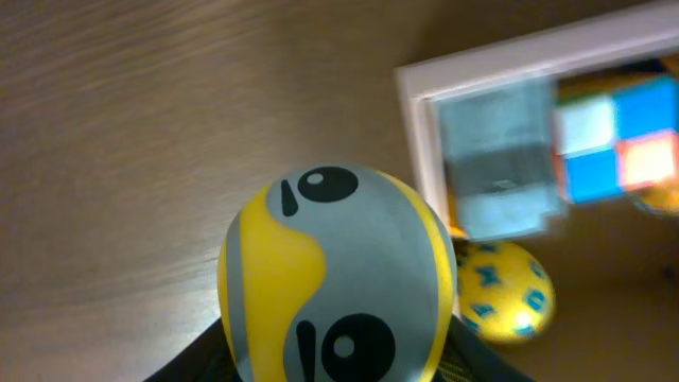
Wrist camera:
Input: Tell me the distance from the viewpoint to the cube at pixel column 609, row 138.
Output: It's about 16.6 cm away.
Input: I need to know if the ball at pixel column 499, row 289 is closer than 9 cm to the camera. Return a boolean.
Output: false
Input: camera to the spot at pixel column 72, row 136 distance pls
Output: Estimated at 25.3 cm.
Input: More than 16 cm between the camera and the spot at pixel column 333, row 132? Return a boolean.
Output: true
Input: is the camera less than 20 cm away from the truck at pixel column 499, row 159
Return a boolean.
Output: true
Input: Please tell me the depth of the spot at pixel column 320, row 15 as seen from the camera.
Output: Looks like 20.3 cm.
